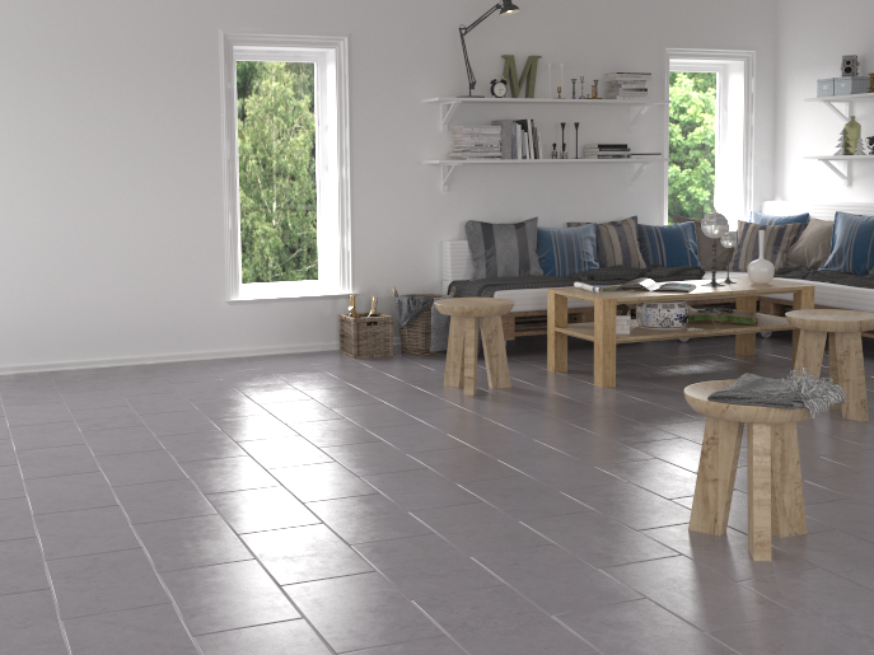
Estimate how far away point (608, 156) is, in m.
8.05
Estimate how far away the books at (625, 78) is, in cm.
807.7
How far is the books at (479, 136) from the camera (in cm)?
771.4
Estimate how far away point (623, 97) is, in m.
8.07
